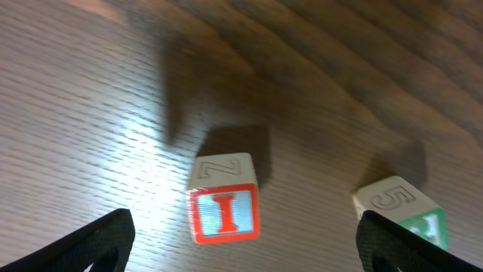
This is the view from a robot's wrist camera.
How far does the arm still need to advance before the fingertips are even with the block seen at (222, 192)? Roughly 1.0 centimetres.
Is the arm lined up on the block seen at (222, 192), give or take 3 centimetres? Yes.
